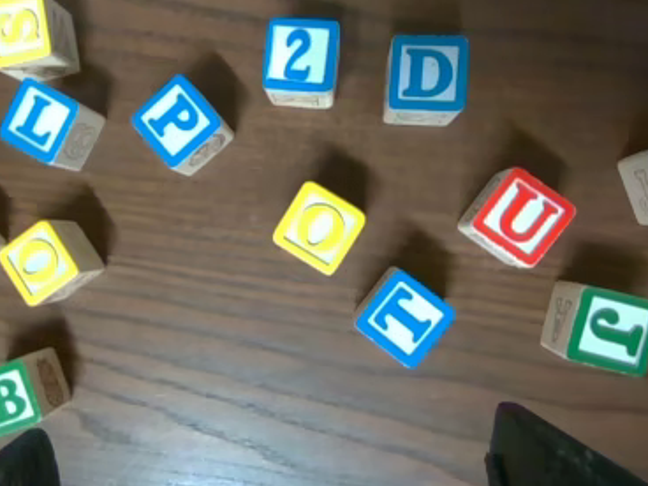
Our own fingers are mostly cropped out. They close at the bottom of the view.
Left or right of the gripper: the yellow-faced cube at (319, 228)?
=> Right, I think.
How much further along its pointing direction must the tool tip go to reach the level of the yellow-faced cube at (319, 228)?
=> Still 0.149 m.
